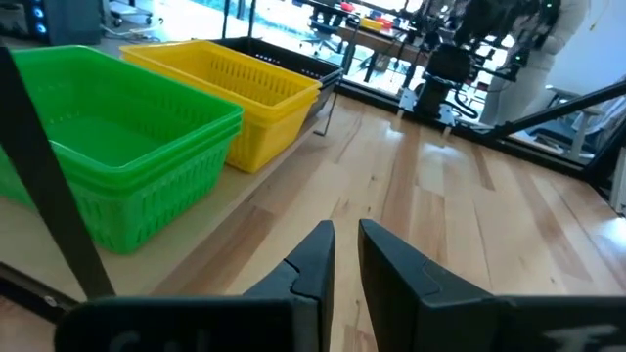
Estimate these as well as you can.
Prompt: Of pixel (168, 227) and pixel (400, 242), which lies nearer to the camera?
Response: Pixel (400, 242), I think.

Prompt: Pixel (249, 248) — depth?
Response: Its depth is about 27.9 centimeters.

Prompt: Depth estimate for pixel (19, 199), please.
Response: Around 20.7 centimeters.

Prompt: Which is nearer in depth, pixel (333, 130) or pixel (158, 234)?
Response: Pixel (158, 234) is nearer.

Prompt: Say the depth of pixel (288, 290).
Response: I'd estimate 6.0 centimeters.

